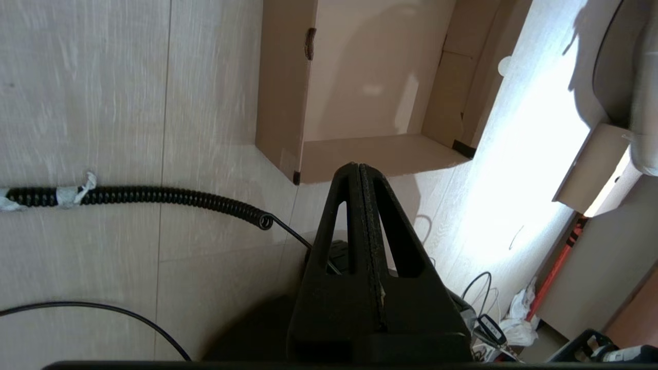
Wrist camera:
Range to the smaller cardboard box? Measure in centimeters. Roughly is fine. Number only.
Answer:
101
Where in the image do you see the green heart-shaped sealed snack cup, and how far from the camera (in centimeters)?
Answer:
Green heart-shaped sealed snack cup not visible.
